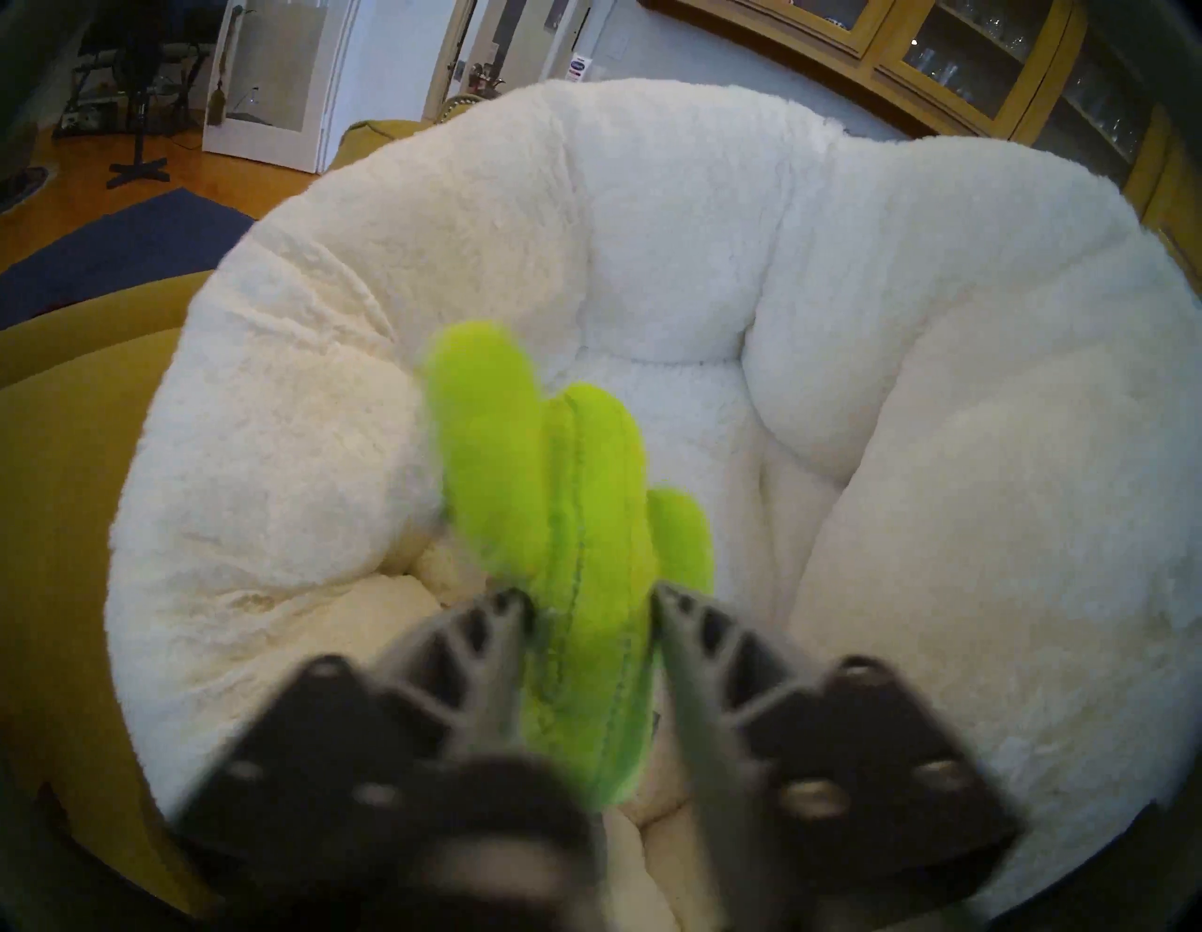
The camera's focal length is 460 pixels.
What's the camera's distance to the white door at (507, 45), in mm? 1398
